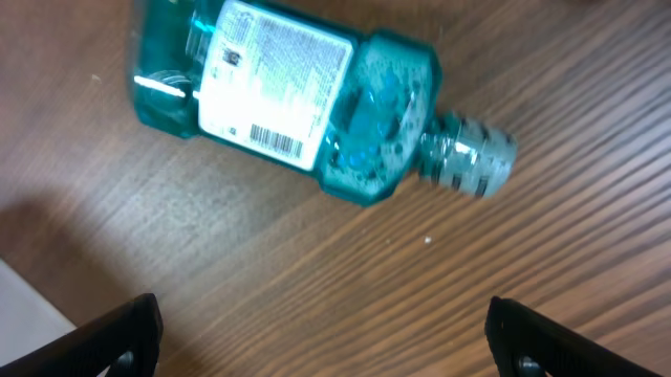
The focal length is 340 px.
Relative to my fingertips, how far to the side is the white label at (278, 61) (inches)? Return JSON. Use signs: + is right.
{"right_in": -0.9}

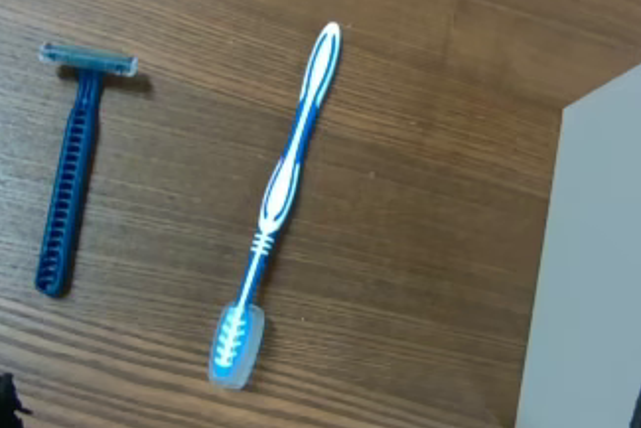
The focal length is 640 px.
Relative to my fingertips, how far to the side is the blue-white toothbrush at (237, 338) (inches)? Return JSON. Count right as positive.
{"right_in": -1.5}

